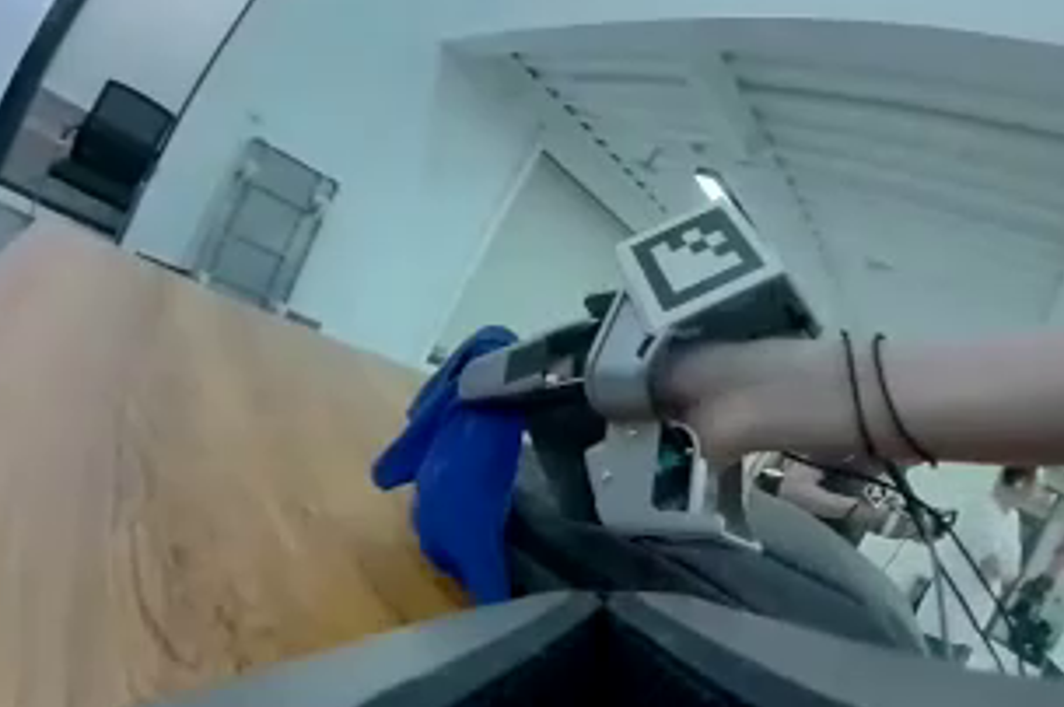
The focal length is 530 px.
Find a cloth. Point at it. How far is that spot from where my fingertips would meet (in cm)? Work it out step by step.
Where the fingertips would meet: pixel (630, 571), depth ≈ 11.0 cm
Cloth: pixel (456, 456), depth ≈ 31.5 cm
Ahead = object depth - fingertip depth = 31.5 - 11.0 = 20.5 cm
Right of the fingertips ≈ -9.3 cm
Down from the fingertips ≈ 2.6 cm
Straight-line distance = √(ahead² + right² + down²) = √(20.5² + (-9.3)² + 2.6²) = 22.7 cm
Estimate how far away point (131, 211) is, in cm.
250.3
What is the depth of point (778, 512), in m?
0.406
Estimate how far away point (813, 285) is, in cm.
475.2
